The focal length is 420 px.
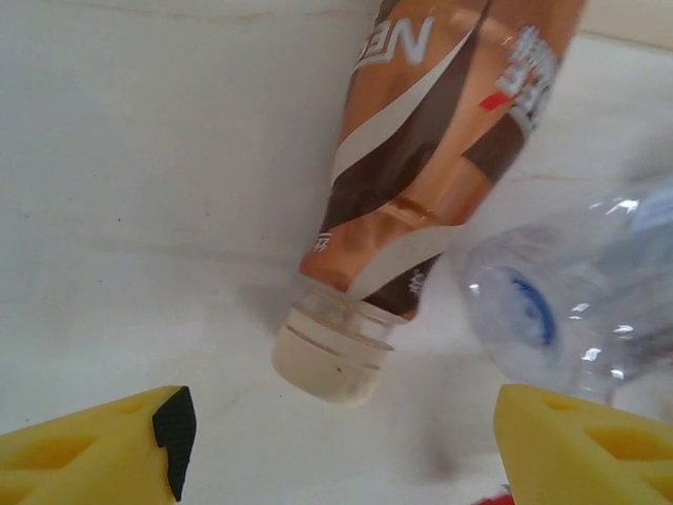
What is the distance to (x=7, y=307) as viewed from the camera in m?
0.121

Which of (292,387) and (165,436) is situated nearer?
(165,436)

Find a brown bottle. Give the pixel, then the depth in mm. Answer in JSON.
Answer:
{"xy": [442, 158], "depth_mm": 105}

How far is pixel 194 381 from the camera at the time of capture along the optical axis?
128 millimetres

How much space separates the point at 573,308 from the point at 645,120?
12.5 centimetres

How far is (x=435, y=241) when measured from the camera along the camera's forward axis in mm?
110

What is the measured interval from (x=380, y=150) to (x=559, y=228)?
0.095m

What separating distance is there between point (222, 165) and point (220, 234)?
0.023 metres

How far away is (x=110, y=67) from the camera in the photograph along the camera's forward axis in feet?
0.447

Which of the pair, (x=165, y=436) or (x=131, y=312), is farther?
(x=131, y=312)

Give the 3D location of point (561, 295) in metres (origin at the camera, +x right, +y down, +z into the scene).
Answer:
(0.059, 0.011, 0.107)

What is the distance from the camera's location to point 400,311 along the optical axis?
0.110 metres

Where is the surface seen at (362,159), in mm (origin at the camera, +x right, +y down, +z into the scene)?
(7, -25, 112)

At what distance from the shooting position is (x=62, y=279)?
0.409 ft

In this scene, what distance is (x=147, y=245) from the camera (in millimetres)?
131

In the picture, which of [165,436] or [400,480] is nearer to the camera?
[165,436]

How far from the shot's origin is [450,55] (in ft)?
0.334

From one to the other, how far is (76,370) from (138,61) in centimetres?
10.2

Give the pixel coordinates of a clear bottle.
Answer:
[578,305]
